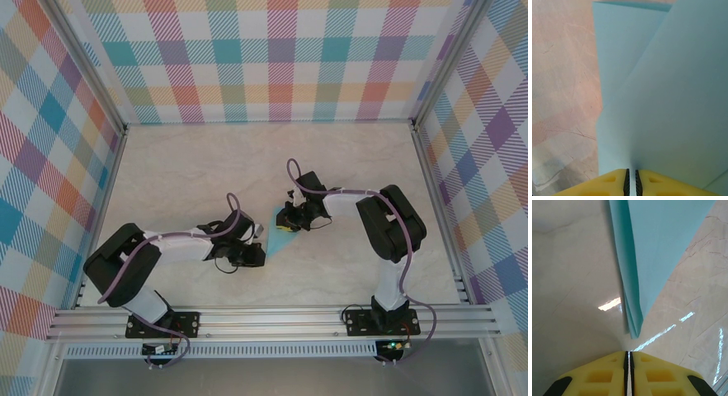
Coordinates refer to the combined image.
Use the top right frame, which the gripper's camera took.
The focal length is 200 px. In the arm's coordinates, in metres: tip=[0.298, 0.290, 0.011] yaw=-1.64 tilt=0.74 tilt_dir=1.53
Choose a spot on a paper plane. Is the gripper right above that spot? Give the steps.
Paper plane: at (702, 99)
Spot straight below the gripper: (638, 174)
Error right in the picture ≈ 0.026 m
Error up in the picture ≈ 0.049 m
Picture right, in the arm's axes = (cos(yaw), sin(yaw)) = (cos(-1.64), sin(-1.64)) = (-0.069, -0.998)
Picture up, in the arm's axes = (-sin(yaw), cos(yaw)) = (0.998, -0.069)
Move = error right * picture right + error up * picture up = 0.026 * (-0.069, -0.998) + 0.049 * (0.998, -0.069) = (0.047, -0.029) m
New position = tip + move = (0.298, 0.290) + (0.047, -0.029) = (0.345, 0.261) m
Length of the move = sqrt(0.047^2 + (-0.029)^2) = 0.055 m
Lined up (within 0.02 m)? 0.055 >= 0.02, so no
